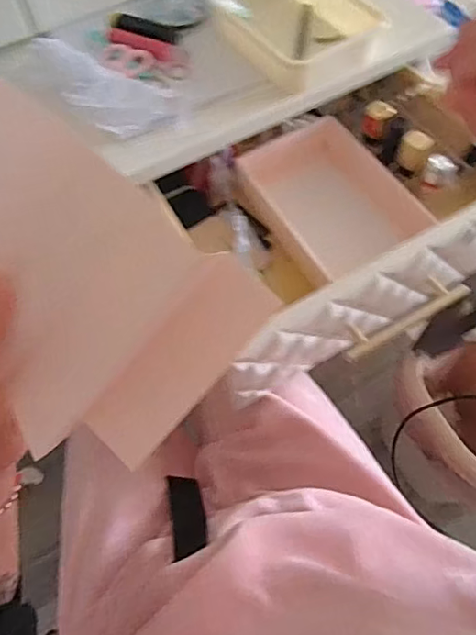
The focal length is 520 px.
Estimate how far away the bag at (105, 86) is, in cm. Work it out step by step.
Endpoints: (30, 50), (178, 117)
Actual size ≈ 15.8 cm
Size in pixels = √((178 - 30)² + (117 - 50)²) = 162 px
Depth = focal length · actual size / size in pixels = 520 · 15.8 / 162 = 50.7 cm
